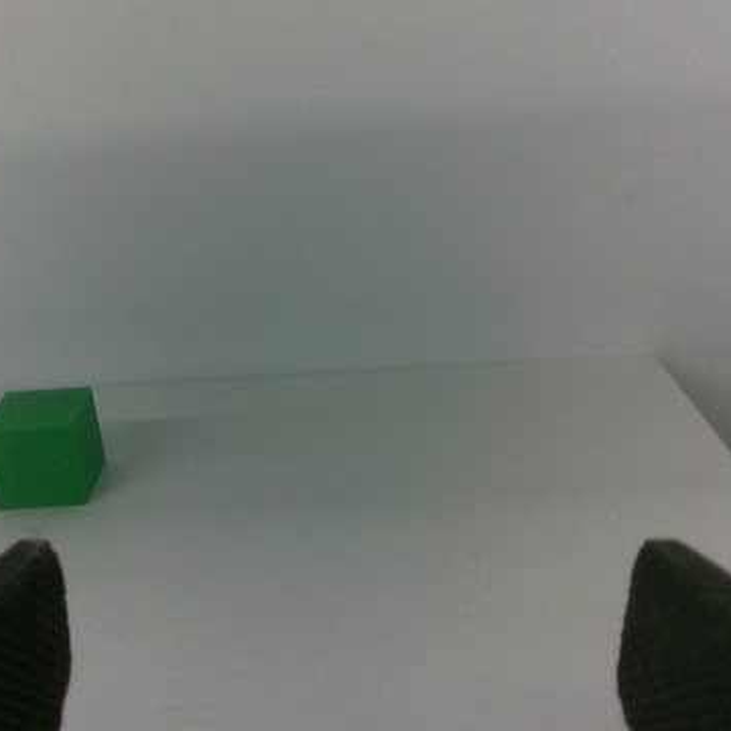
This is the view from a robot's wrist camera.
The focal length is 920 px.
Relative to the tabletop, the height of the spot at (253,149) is 16.2 cm.
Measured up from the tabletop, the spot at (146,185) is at 14.5 cm.
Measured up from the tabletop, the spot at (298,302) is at 5.5 cm.
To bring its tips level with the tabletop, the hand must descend 18.8 cm.
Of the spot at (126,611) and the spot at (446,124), the spot at (126,611) is lower.
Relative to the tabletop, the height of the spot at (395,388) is 0.0 cm.
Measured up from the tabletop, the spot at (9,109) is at 20.1 cm.
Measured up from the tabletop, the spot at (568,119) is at 16.4 cm.
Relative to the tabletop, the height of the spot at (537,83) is 18.7 cm.
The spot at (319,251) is 9.1 cm above the tabletop.
